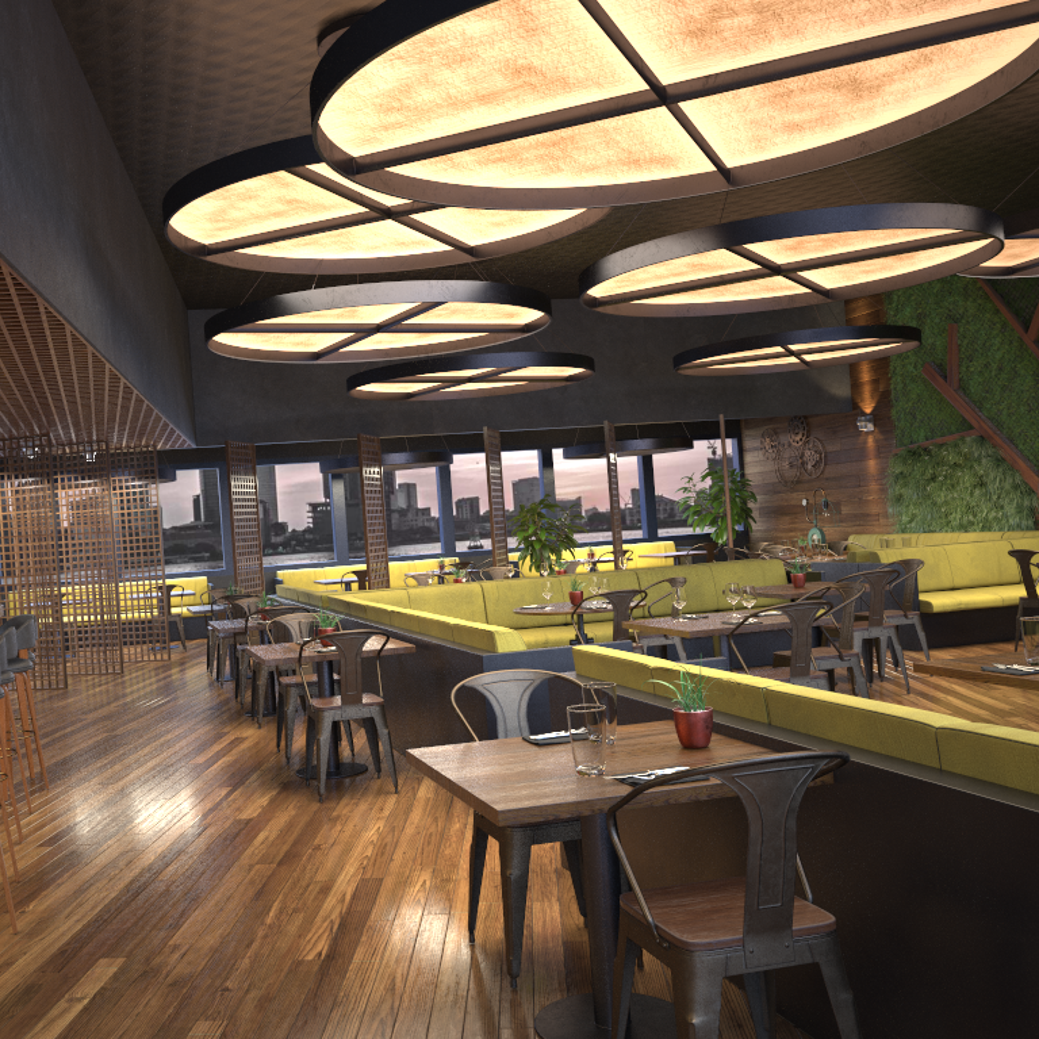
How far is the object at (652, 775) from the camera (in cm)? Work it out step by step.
Endpoints: (617, 781), (690, 769)
True size ≈ 18.8 cm
Size in pixels = sqrt((690 - 617)^2 + (781 - 769)^2) = 74 px
Focal length ≈ 1200 px
Depth = focal length * true size / size in pixels = 1200 * 18.8 / 74 = 304.9 cm
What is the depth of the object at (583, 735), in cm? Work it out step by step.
Endpoints: (586, 703), (585, 775)
True size ≈ 19.0 cm
Size in pixels = sqrt((586 - 585)^2 + (775 - 703)^2) = 72 px
Depth = focal length * true size / size in pixels = 1200 * 19.0 / 72 = 316.7 cm
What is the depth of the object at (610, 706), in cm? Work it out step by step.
Endpoints: (604, 681), (608, 744)
True size ≈ 19.1 cm
Size in pixels = sqrt((608 - 604)^2 + (744 - 681)^2) = 63 px
Depth = focal length * true size / size in pixels = 1200 * 19.1 / 63 = 363.8 cm
